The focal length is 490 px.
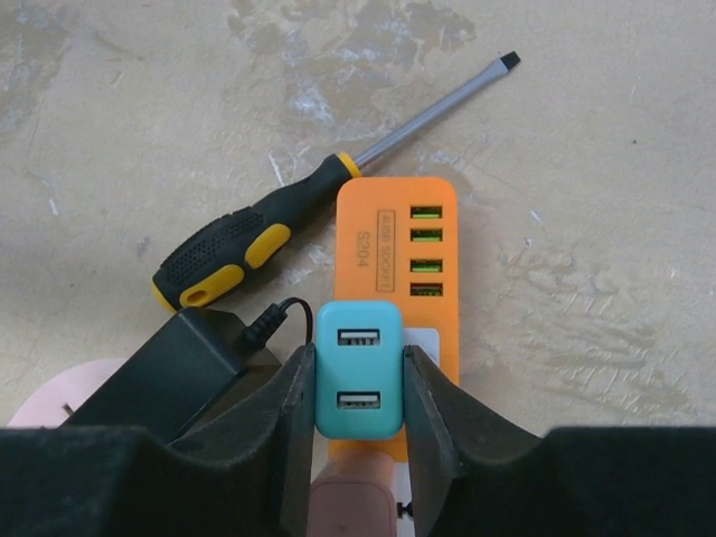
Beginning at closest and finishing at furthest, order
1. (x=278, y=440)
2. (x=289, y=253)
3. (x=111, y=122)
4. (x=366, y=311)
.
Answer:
(x=278, y=440) < (x=366, y=311) < (x=289, y=253) < (x=111, y=122)

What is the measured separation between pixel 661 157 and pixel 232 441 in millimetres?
230

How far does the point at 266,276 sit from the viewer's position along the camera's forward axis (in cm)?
22.7

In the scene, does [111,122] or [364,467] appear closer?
[364,467]

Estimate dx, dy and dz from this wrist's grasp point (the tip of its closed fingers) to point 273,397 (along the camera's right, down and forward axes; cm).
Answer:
(-1.8, -0.2, -4.7)

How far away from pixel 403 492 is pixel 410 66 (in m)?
0.193

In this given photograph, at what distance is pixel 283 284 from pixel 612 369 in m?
0.149

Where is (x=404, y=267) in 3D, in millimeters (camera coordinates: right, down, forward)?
(18, 0, 190)

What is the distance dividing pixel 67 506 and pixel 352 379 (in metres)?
0.108

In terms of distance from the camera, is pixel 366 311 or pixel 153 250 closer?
pixel 366 311

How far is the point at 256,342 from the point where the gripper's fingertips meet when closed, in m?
0.046

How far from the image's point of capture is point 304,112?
0.790 feet

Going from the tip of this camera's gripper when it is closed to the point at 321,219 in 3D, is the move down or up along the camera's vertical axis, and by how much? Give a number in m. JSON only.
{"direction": "up", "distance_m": 0.051}

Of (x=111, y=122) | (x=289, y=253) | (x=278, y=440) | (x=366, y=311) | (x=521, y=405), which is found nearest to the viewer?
(x=278, y=440)

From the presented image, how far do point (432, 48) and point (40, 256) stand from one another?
0.218m

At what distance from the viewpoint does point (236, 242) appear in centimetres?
20.1

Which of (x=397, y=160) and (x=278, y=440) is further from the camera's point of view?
(x=397, y=160)

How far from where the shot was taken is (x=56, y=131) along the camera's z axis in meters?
0.251

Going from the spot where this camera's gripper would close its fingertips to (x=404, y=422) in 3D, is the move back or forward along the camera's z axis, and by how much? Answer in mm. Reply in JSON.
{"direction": "back", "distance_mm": 24}

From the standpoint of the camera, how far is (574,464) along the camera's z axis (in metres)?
0.033

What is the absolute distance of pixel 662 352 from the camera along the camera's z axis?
8.04 inches

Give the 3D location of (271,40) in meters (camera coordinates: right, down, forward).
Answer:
(-0.044, -0.116, 0.250)

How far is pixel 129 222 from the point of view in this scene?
238mm

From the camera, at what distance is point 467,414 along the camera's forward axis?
3.53 inches

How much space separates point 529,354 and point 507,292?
0.028 m

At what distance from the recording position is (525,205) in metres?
0.222

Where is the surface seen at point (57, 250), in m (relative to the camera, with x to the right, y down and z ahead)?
(-0.147, -0.009, 0.239)
